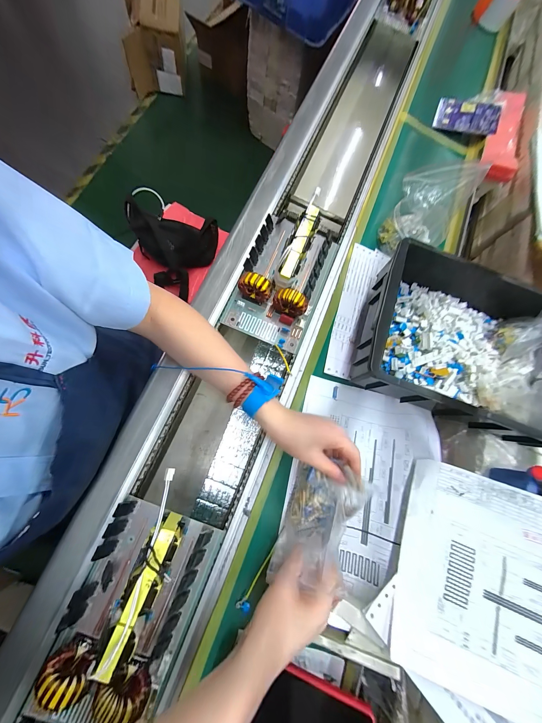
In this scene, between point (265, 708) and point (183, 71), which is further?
point (183, 71)

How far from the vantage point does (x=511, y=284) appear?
13.41 inches

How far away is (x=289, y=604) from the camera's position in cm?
23.1

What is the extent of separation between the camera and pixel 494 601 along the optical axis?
263mm

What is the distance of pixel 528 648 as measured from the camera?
0.250 m

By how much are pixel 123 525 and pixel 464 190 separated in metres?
0.673

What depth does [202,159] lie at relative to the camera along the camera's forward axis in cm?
167.2

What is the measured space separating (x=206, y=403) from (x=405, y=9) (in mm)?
1066

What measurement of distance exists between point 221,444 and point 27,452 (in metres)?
0.274

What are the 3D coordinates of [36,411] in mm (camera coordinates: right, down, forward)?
(-190, 40, 200)

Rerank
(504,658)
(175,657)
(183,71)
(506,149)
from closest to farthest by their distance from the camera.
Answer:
(504,658) → (175,657) → (506,149) → (183,71)

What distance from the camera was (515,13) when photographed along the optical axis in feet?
2.098

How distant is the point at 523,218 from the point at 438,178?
282mm

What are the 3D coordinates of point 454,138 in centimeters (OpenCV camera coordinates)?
(40.1, -48.7, 54.0)

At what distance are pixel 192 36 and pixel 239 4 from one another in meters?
0.511

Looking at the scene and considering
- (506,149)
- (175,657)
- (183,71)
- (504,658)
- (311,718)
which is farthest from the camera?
(183,71)

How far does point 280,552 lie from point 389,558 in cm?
14.3

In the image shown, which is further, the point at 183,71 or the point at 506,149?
the point at 183,71

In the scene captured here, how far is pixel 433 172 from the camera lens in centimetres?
36.4

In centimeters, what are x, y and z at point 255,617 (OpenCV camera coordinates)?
(-1.4, 23.6, 22.8)

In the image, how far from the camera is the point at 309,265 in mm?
435

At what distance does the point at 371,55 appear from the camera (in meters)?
0.724

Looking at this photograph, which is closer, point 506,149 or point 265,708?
point 265,708
